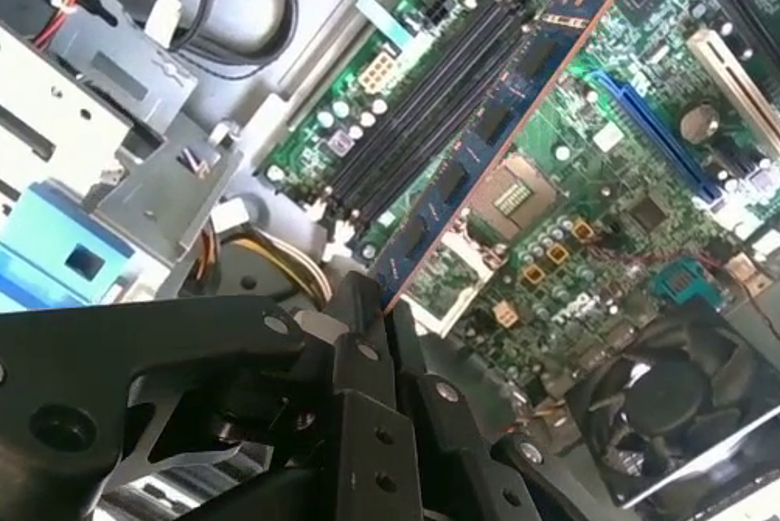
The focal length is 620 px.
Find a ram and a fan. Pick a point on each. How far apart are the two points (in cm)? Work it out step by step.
Ram: pixel (484, 140), depth ≈ 15.3 cm
Fan: pixel (675, 397), depth ≈ 30.2 cm
Offset across the image ≈ 15.1 cm
Depth offset = 30.2 − 15.3 = 14.9 cm
Distance = √(offset across the image² + depth offset²) = √(15.1² + 14.9²) = 21.2 cm
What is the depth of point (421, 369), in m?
0.128
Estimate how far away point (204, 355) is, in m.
0.092
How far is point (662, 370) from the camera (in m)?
0.317
